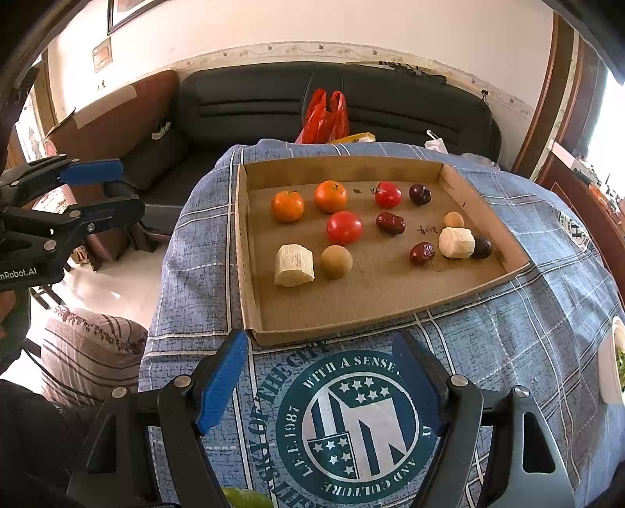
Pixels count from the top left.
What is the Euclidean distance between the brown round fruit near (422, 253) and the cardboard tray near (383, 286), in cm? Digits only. 5.3
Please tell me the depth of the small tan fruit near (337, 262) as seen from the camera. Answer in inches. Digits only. 7.8
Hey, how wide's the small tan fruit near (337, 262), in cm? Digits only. 2.5
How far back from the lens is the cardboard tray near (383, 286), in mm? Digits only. 208
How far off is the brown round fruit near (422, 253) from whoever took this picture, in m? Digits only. 0.215
